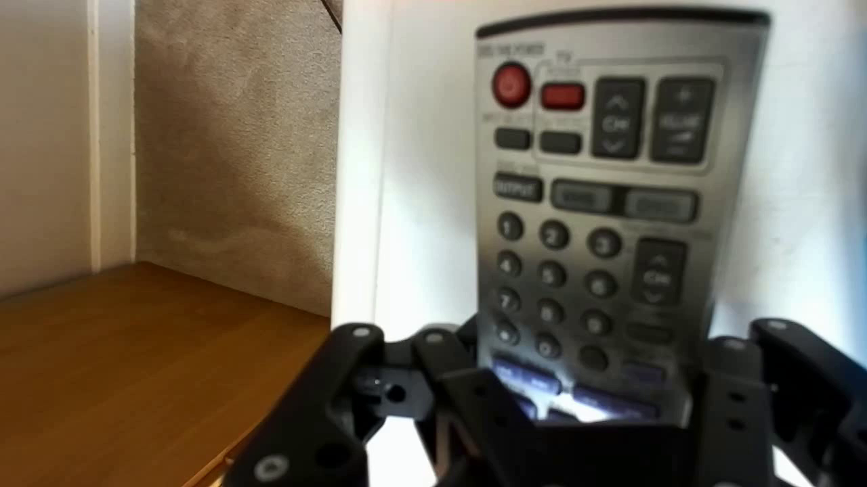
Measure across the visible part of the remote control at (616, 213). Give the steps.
Real size ≈ 4.9 cm
Opposite edges: (477, 209), (731, 218)
Apparent size = √((731 − 477)² + (218 − 209)²) = 254 px
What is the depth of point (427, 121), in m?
0.16
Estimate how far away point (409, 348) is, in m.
0.12
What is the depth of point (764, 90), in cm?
13.1
